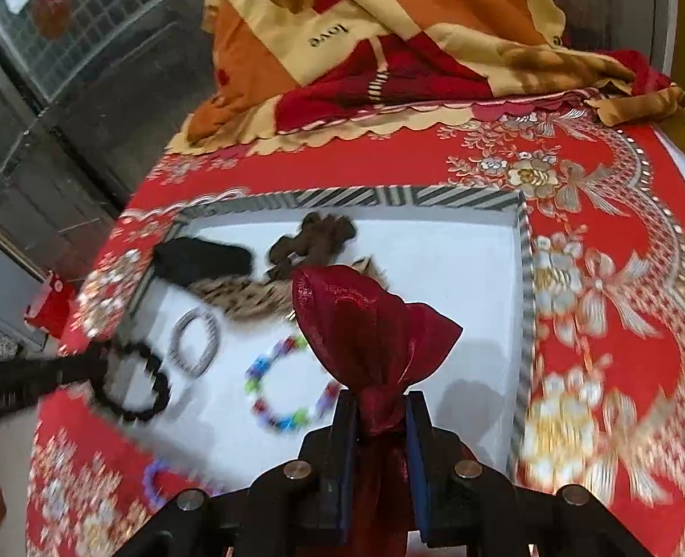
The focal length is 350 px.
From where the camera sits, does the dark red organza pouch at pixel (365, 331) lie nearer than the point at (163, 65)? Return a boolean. true
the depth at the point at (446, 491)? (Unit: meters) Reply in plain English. The z-distance from the camera to the point at (446, 491) is 0.064m.
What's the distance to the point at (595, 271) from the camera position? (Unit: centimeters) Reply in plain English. The depth of the point at (595, 271) is 20.2cm.
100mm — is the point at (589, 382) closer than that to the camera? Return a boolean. false
